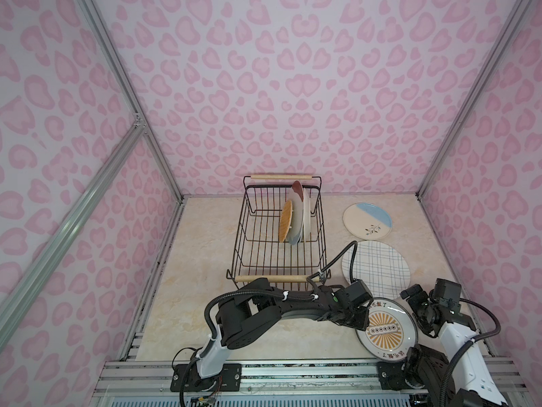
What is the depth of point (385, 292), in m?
0.915
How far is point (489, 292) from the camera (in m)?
0.870
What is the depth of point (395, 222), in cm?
112.2
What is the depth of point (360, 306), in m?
0.763
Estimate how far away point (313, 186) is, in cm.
105.8
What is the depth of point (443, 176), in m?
1.114
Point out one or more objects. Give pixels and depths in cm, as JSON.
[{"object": "cream blue plate", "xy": [365, 221], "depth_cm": 112.2}]
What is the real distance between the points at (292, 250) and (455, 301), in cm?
55.5
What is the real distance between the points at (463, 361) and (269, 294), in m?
0.393
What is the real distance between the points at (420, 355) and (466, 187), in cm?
66.2
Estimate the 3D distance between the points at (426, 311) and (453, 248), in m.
0.472
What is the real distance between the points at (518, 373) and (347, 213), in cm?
74.4
